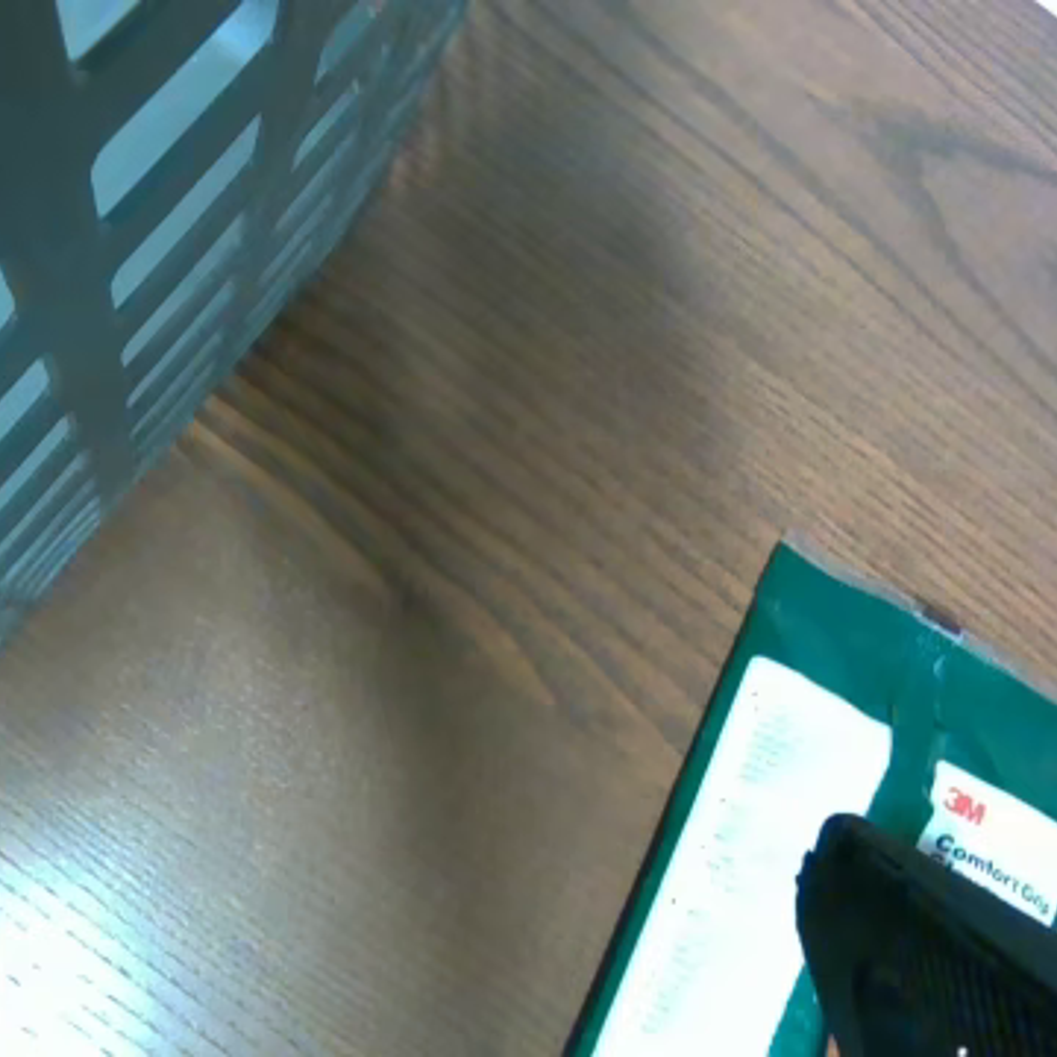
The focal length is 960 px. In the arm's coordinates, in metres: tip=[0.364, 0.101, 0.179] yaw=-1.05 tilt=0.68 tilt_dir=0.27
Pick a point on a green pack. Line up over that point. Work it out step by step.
Green pack: at (867, 720)
Where the gripper would land: (255, 773)
Error right in the picture ≈ 0.194 m
Error up in the picture ≈ 0.017 m
Picture right, in the arm's axes = (cos(yaw), sin(yaw)) = (cos(-1.05), sin(-1.05)) = (0.498, -0.867)
Picture up, in the arm's axes = (-sin(yaw), cos(yaw)) = (0.867, 0.498)
Move = error right × picture right + error up × picture up = 0.194 × (0.498, -0.867) + 0.017 × (0.867, 0.498) = (0.111, -0.160) m
Goal = tip + move = (0.364, 0.101) + (0.111, -0.160) = (0.475, -0.059) m
Length of the move = √(0.111² + (-0.160)²) = 0.195 m
Lined up before the move (within 0.02 m)? 0.195 ≥ 0.02, so no
